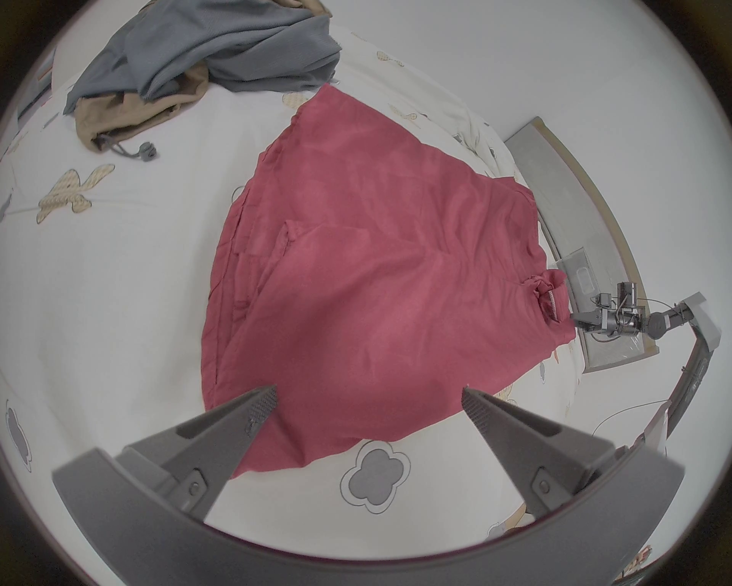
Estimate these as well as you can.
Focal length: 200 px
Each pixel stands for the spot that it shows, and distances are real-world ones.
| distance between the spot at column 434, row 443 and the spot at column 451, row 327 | 9.0 centimeters. |
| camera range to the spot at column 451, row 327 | 14.8 centimeters. |
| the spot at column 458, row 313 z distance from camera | 15.8 centimeters. |
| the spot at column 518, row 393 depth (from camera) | 19.7 centimeters. |
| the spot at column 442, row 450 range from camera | 11.9 centimeters. |
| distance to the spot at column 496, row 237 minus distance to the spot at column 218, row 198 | 16.8 centimeters. |
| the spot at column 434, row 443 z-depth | 11.8 centimeters. |
